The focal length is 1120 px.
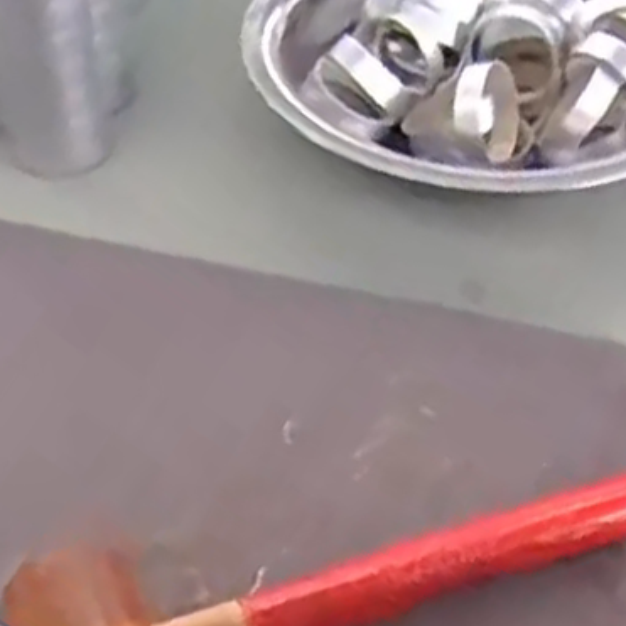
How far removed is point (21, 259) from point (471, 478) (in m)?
0.286

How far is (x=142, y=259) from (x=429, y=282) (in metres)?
0.195

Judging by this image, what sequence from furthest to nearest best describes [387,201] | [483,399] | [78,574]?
[387,201], [483,399], [78,574]

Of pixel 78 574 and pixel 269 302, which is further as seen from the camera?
pixel 269 302

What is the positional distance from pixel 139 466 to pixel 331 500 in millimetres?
102

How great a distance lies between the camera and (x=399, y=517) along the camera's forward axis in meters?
0.566

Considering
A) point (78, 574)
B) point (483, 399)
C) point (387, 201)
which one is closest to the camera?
point (78, 574)

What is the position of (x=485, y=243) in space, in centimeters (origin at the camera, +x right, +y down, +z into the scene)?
(11.4, -4.5, 73.4)

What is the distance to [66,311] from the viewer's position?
639 millimetres

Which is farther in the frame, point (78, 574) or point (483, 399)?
point (483, 399)

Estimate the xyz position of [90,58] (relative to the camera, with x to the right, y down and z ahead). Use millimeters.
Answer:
(-134, -155, 717)

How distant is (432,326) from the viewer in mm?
628

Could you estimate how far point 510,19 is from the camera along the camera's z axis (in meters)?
0.734

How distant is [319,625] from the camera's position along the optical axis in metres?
0.469

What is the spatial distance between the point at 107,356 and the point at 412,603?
0.234 m

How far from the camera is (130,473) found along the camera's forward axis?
58.8 cm

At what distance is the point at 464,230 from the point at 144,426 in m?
0.261

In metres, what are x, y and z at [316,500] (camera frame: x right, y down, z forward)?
(0.002, 0.096, 0.570)

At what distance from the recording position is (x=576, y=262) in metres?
0.728

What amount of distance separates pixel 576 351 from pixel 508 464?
0.085 meters

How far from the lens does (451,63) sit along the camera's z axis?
0.778 meters

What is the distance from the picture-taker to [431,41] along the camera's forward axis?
75.9cm
